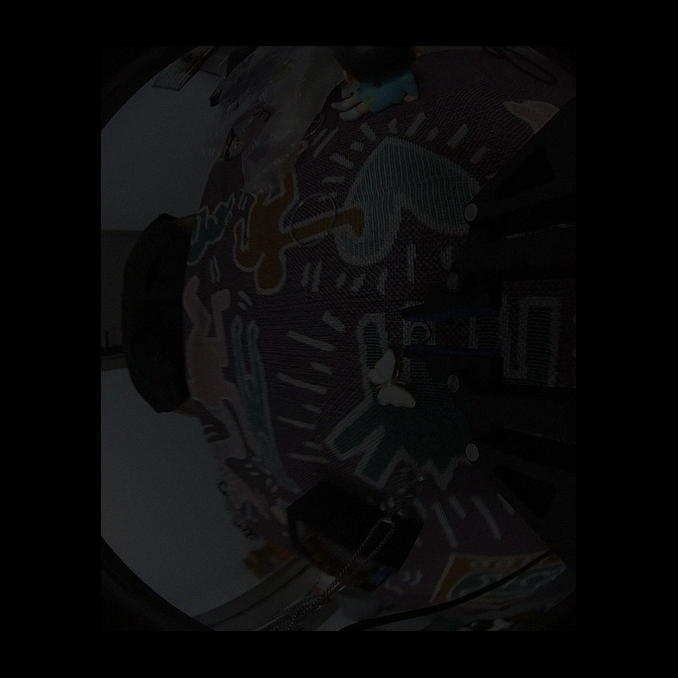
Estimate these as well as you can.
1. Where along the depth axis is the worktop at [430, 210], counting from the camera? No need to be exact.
about 124 millimeters
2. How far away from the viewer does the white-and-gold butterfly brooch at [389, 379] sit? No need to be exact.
about 147 millimeters
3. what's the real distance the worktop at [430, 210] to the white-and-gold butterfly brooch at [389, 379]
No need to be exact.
about 116 millimeters
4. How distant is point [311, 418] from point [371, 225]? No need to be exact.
about 173 millimeters
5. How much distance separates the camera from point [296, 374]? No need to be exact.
about 202 millimeters
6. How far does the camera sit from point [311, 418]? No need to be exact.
about 198 millimeters
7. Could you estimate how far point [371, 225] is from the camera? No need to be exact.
about 148 millimeters
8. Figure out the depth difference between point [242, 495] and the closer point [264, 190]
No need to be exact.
about 148 millimeters
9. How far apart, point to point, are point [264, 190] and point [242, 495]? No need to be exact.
about 503 millimeters
